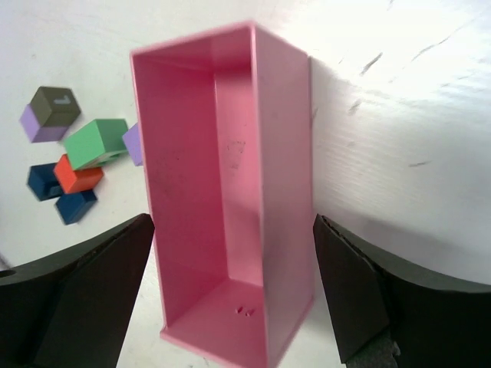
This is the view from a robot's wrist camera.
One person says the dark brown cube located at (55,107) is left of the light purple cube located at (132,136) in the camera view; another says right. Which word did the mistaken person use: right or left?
Right.
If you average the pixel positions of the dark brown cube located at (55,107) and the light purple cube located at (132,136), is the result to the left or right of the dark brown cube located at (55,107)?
Right.
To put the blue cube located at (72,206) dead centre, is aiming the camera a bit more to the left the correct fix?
Yes.
